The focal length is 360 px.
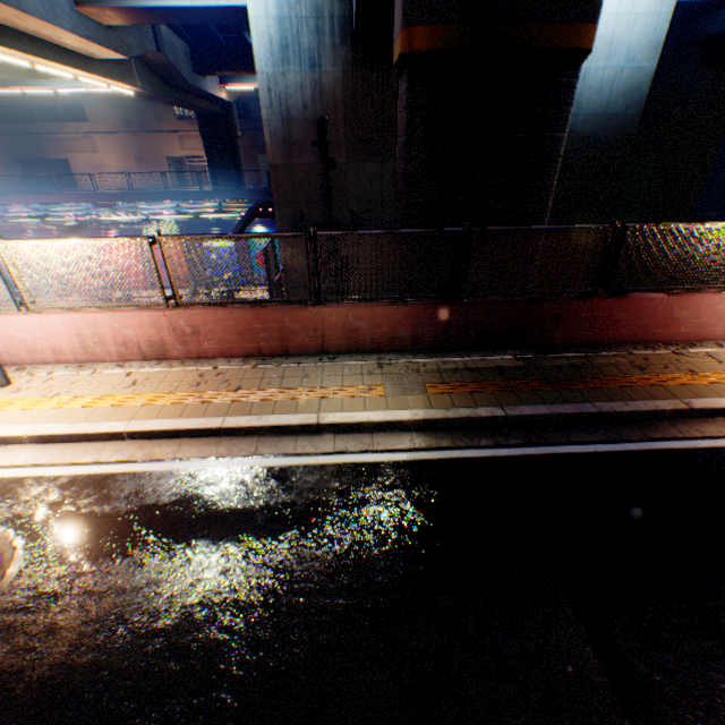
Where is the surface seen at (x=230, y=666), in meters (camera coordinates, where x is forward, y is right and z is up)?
(2.93, -1.07, -2.46)

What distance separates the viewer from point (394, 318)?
21.7ft

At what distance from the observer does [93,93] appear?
3941 cm

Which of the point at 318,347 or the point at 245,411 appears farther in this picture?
the point at 318,347

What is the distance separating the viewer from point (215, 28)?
20.1 m

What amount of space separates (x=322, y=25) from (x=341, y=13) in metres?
0.77

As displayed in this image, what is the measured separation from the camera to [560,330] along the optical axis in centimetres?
686

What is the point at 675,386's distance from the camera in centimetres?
586

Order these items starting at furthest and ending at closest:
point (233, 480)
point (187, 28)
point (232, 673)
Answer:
point (187, 28)
point (233, 480)
point (232, 673)

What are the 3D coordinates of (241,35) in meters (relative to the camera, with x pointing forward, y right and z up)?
(21.14, -7.04, 19.06)

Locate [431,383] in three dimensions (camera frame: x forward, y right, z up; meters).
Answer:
(6.05, 1.14, -0.35)

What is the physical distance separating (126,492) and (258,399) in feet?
6.78

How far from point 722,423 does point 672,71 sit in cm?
1897

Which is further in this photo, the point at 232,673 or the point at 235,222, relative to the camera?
the point at 235,222

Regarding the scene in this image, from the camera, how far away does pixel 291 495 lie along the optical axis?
4.39 metres

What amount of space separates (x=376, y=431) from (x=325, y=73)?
47.8 ft

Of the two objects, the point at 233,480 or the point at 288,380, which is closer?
the point at 233,480

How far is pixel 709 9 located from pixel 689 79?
2674 mm

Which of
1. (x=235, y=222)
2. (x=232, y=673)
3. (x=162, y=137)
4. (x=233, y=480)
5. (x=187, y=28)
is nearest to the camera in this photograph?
(x=232, y=673)

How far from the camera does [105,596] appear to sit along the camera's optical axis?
3.42 metres

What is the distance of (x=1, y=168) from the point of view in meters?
42.5

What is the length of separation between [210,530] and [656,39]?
2106cm

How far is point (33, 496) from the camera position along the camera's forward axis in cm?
445
